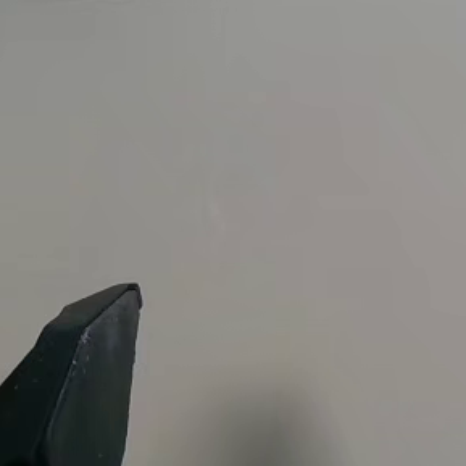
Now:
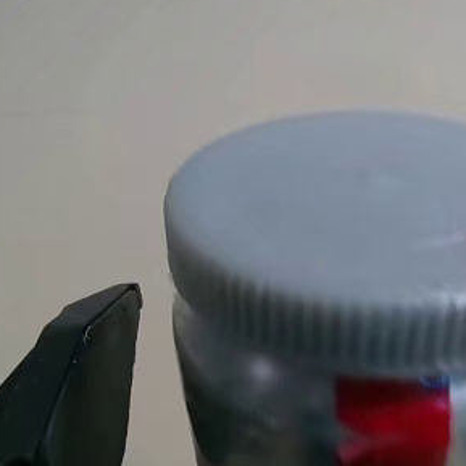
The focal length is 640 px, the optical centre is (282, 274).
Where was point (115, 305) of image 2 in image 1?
on the gripper
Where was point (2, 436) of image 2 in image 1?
on the gripper
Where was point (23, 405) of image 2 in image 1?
on the gripper
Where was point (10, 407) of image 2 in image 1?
on the gripper
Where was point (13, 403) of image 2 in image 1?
on the gripper
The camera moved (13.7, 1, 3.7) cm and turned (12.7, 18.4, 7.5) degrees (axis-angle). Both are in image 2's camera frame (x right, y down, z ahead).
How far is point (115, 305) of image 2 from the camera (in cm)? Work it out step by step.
Same point in image 1: it moves with the camera, so can't triangulate
Depth by eye: about 11.1 cm
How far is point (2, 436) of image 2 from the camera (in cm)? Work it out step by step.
Same point in image 1: it moves with the camera, so can't triangulate
Depth by eye: about 8.0 cm
